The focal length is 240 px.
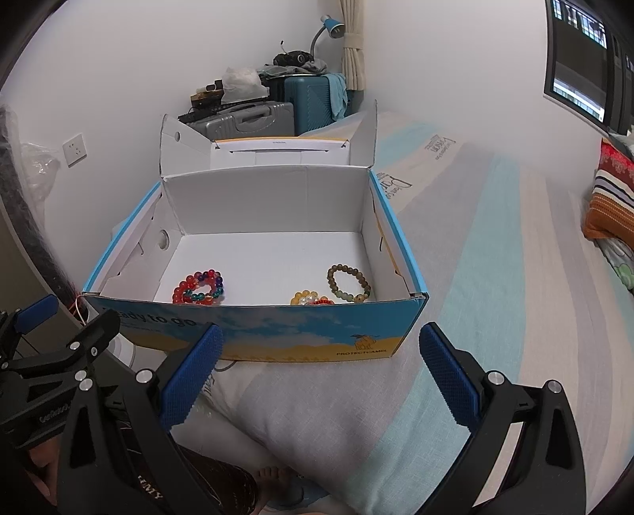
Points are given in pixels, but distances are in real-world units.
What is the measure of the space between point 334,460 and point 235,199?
371mm

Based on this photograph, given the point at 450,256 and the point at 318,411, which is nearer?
the point at 318,411

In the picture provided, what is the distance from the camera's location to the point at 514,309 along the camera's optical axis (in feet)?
0.962

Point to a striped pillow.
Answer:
(610, 197)

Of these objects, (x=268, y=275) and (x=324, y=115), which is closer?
(x=268, y=275)

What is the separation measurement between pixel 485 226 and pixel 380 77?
1069 mm

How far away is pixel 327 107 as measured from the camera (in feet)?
3.373

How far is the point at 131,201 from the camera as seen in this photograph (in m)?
0.739

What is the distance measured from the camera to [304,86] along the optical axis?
0.867 metres

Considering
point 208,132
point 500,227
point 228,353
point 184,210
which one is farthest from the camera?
point 208,132

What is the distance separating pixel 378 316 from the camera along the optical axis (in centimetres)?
18.8

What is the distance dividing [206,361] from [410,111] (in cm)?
137.3

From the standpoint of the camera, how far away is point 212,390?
0.246 meters

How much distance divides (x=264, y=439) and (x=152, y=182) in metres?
1.001

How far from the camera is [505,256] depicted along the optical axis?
1.297 ft

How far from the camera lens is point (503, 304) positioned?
303 mm

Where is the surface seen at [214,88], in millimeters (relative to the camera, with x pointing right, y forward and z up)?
(-419, 702, 650)

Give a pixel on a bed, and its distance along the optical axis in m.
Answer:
(495, 246), 0.419 m

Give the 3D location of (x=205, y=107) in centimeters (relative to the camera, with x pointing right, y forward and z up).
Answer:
(-44.6, 71.8, 57.1)
